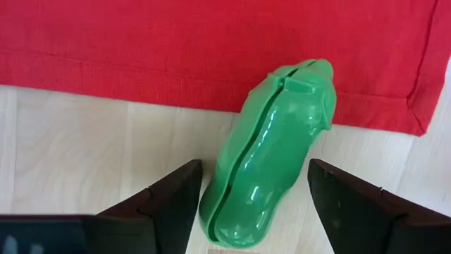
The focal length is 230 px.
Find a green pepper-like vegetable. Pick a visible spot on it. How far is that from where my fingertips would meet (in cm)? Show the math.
Where the fingertips would meet: pixel (248, 169), depth ≈ 11.0 cm
Green pepper-like vegetable: pixel (271, 152), depth ≈ 8.0 cm
Ahead = object depth - fingertip depth = 8.0 - 11.0 = -3.0 cm
Right of the fingertips ≈ 0.5 cm
Down from the fingertips ≈ -1.1 cm
Straight-line distance = √(ahead² + right² + down²) = √((-3.0)² + 0.5² + (-1.1)²) = 3.2 cm
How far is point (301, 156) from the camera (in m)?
0.083
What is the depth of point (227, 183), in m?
0.084
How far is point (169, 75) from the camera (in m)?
0.095
